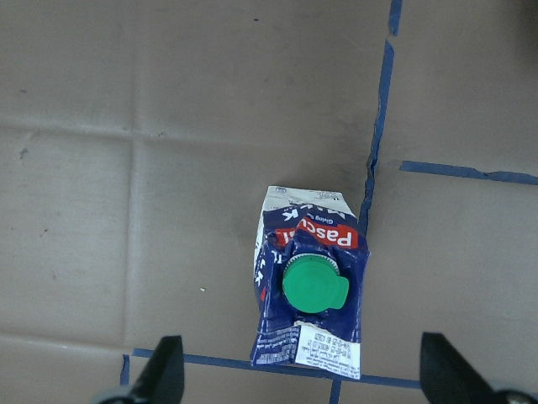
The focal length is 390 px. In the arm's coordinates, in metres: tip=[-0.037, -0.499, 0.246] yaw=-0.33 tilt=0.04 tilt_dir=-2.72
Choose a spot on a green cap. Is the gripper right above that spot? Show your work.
Green cap: at (314, 289)
Spot straight below the gripper: (296, 296)
Offset right in the picture ≈ 0.010 m
Offset up in the picture ≈ 0.005 m
Picture right, in the arm's axes = (cos(yaw), sin(yaw)) = (cos(-0.33), sin(-0.33)) = (0.946, -0.324)
Picture up, in the arm's axes = (-sin(yaw), cos(yaw)) = (0.324, 0.946)
Move = offset right × picture right + offset up × picture up = 0.010 × (0.946, -0.324) + 0.005 × (0.324, 0.946) = (0.011, 0.001) m
Target = tip + move = (-0.037, -0.499) + (0.011, 0.001) = (-0.026, -0.498) m
Distance to move = √(0.011² + 0.001²) = 0.011 m
Lined up (within 0.02 m)? 0.011 < 0.02, so yes
